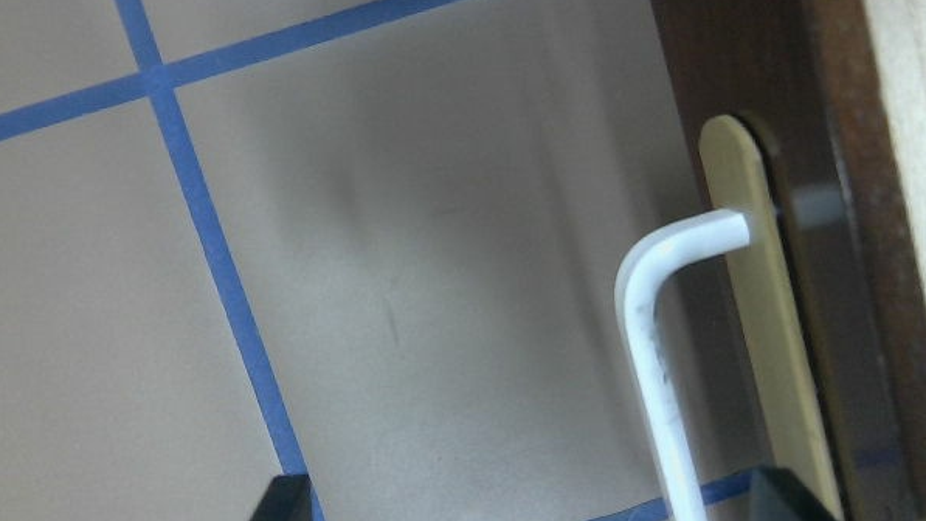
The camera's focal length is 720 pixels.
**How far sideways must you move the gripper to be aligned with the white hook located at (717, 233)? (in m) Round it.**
0.04 m right.

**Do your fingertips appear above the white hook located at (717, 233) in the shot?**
No.

